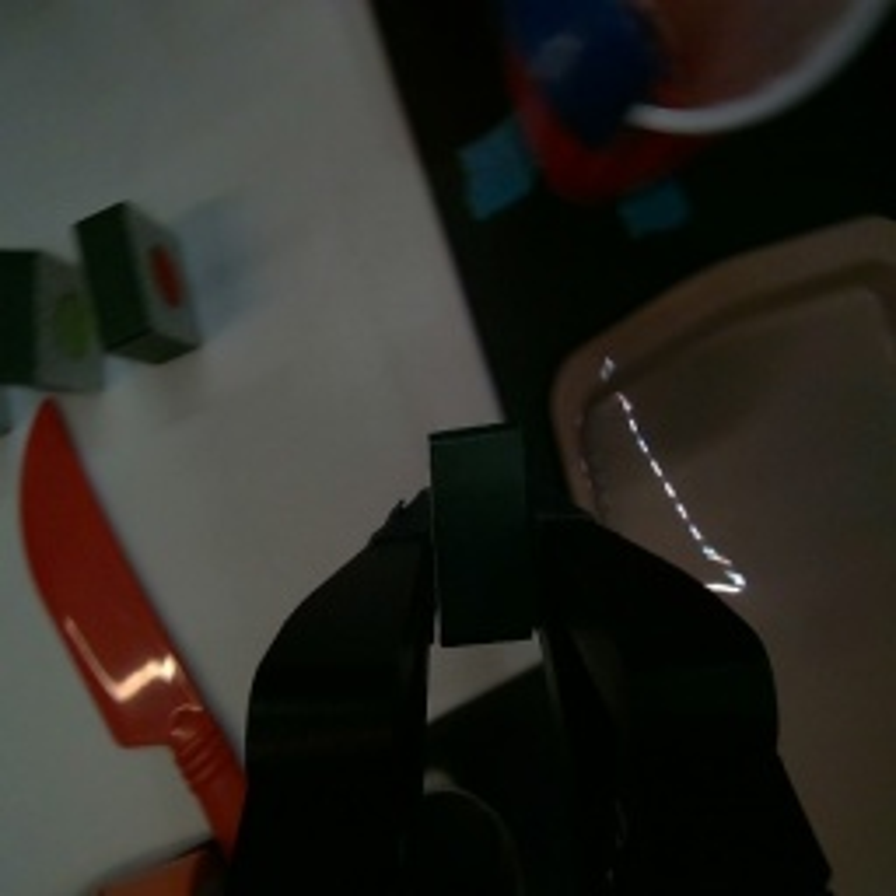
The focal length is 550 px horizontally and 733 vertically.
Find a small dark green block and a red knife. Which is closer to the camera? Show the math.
Small dark green block: at (131, 267), depth ≈ 19.5 cm
Red knife: at (85, 579), depth ≈ 23.0 cm
Comparison: 19.5 < 23.0
Answer: small dark green block
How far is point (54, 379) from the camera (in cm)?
21.1
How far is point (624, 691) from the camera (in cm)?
7.6
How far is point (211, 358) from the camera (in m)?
0.229
